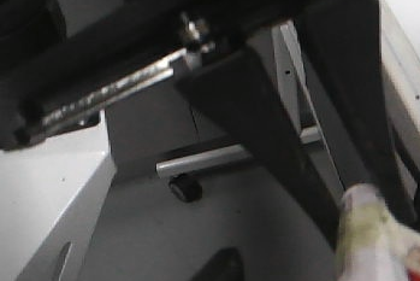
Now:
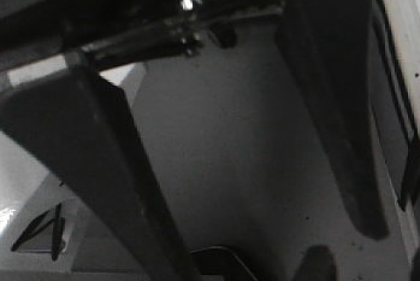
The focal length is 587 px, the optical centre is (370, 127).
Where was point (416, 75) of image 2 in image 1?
[417, 97]
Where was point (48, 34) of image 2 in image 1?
moved
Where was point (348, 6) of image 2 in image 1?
moved
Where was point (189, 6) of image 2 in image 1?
moved
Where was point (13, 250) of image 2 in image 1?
out of view
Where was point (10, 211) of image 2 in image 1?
out of view
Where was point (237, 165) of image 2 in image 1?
out of view
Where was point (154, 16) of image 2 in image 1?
moved
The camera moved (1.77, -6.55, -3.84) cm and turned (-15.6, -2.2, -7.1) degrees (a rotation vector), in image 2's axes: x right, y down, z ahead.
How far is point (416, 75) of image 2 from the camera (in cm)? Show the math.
Match in image 1: (417, 97)
Lens distortion: small
Corrected for the turn = (417, 97) rotated by (15.6, 2.2, 7.1) degrees = (457, -62)
Disparity in y = -62 - 75 = -137 px
Pixels from centre = -62 - 127 = -189 px
Depth = (focal length × move down - pixels from centre × move ahead) / disparity = (587 × (-6.55) - (-189) × (-3.84)) / (-137) = (-3844.85 - 725.76) / (-137) = -4570.61 / (-137) = 33.4 cm
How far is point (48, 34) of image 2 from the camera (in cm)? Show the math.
Match in image 1: it moved, so can't triangulate
Depth by eye ≈ 12.9 cm
